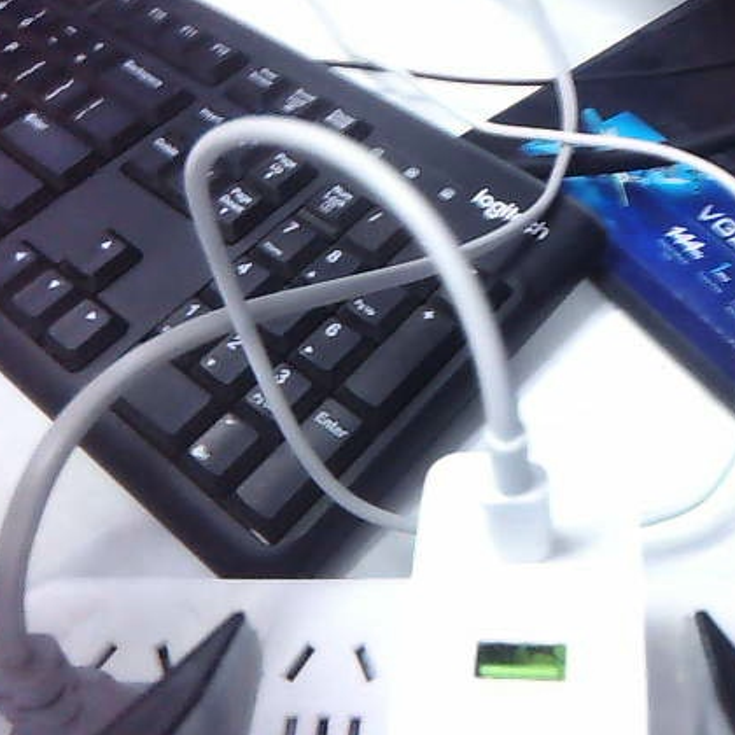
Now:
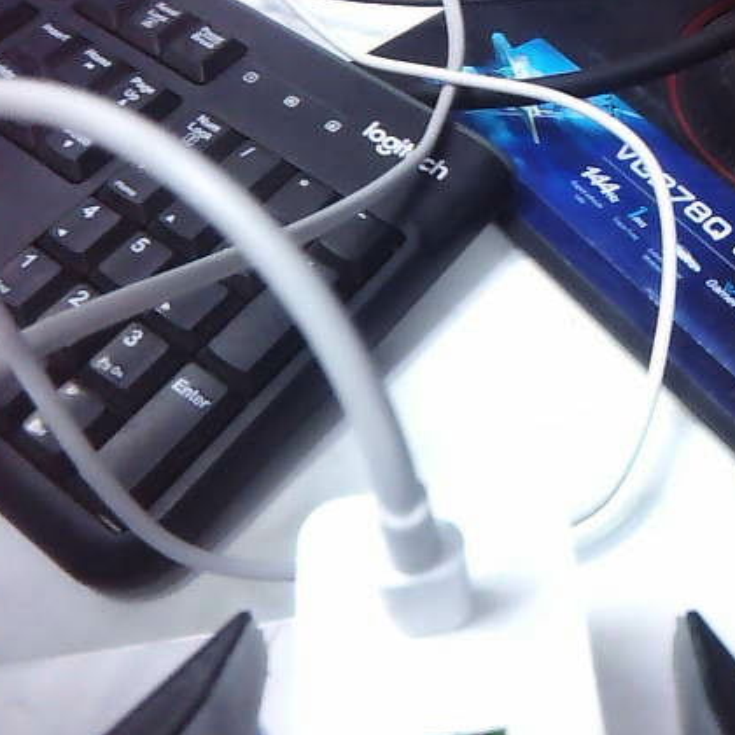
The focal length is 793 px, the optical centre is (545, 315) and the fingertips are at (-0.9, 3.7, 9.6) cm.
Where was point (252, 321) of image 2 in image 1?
[382, 362]
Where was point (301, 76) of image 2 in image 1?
[420, 150]
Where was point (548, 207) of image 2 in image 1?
[637, 263]
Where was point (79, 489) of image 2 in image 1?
[236, 506]
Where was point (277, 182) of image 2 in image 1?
[400, 243]
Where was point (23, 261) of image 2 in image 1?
[188, 310]
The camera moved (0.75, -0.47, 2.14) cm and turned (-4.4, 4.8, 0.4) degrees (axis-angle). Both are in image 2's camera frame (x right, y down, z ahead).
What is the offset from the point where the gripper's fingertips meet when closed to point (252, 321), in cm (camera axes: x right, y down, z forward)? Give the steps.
In image 1: (382, 362)
Lens distortion: small
Without the rotation = (382, 362) rotated by (4.4, -4.8, -0.4) degrees = (312, 303)
Parallax in x = 312 - 252 = 60 px
Pixels from centre = 312 - 545 = -233 px
Depth = (focal length × move right - pixels from centre × move ahead) / parallax = (793 × 0.75 - (-233) × 2.14) / 60 = (594.75 - (-498.62)) / 60 = 1093.37 / 60 = 18.2 cm
Right of the camera = (x - centre x) × depth / focal length = (252 - 545) × 18.2 / 793 = -6.7 cm
Down from the camera = (y - centre y) × depth / focal length = (321 - 315) × 18.2 / 793 = 0.1 cm
Offset = (right, down, depth) - fingertips = (-6.7, 0.1, 18.2) - (-0.9, 3.7, 9.6) = (-5.8, -3.6, 8.6) cm
If I closed now, would that point be between the fingertips? no
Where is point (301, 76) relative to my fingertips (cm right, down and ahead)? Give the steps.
In image 1: (420, 150)
Lens distortion: small
Without the rotation = (420, 150) rotated by (4.4, -4.8, -0.4) degrees = (346, 83)
Parallax in x = 346 - 301 = 45 px
Pixels from centre = 346 - 545 = -199 px
Depth = (focal length × move right - pixels from centre × move ahead) / parallax = (793 × 0.75 - (-199) × 2.14) / 45 = (594.75 - (-425.86)) / 45 = 1020.61 / 45 = 22.7 cm
Right of the camera = (x - centre x) × depth / focal length = (301 - 545) × 22.7 / 793 = -7.0 cm
Down from the camera = (y - centre y) × depth / focal length = (76 - 315) × 22.7 / 793 = -6.8 cm
Offset = (right, down, depth) - fingertips = (-7.0, -6.8, 22.7) - (-0.9, 3.7, 9.6) = (-6.1, -10.5, 13.1) cm
If I closed now, would that point be between the fingertips? no
